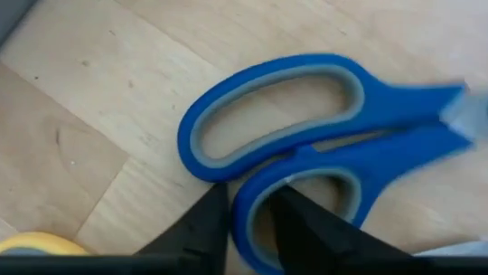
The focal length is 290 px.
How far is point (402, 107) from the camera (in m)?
0.10
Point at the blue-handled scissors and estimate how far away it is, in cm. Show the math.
Position in the image: (445, 117)
Edge pixels: (296, 55), (384, 189)
Span in the image = sqrt((384 - 296)^2 + (189 - 55)^2) = 160 px
Actual span ≈ 5.4 cm
Distance from the camera = focal length * actual span / span in the image = 290 * 5.4 / 160 = 9.8 cm
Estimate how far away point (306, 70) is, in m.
0.10
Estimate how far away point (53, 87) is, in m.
0.12
